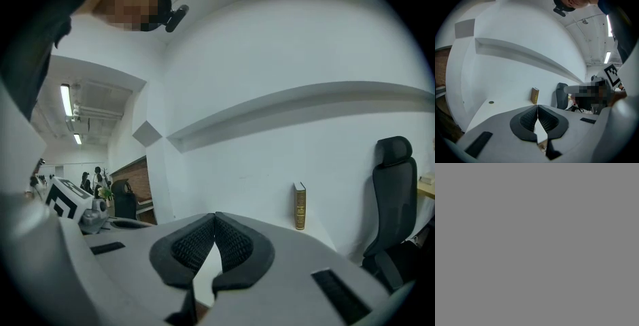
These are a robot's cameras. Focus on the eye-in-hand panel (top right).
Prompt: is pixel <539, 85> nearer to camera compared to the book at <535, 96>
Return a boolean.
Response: False

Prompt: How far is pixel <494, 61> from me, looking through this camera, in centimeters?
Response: 47 centimeters.

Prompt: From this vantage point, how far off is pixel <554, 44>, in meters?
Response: 0.75 meters.

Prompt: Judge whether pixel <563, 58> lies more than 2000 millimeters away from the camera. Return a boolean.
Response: False

